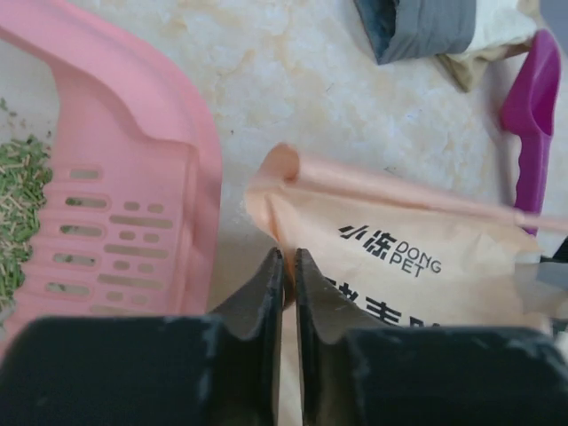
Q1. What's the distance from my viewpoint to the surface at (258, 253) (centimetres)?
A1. Roughly 26.6 cm.

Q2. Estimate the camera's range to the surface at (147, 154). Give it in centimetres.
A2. 15.0 cm or so.

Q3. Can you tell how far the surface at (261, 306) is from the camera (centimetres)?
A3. That's 8.6 cm.

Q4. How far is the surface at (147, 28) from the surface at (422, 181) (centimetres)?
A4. Roughly 27.5 cm in a straight line.

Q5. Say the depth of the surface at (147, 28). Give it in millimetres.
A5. It's roughly 251 mm from the lens.

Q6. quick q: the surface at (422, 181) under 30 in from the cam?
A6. yes

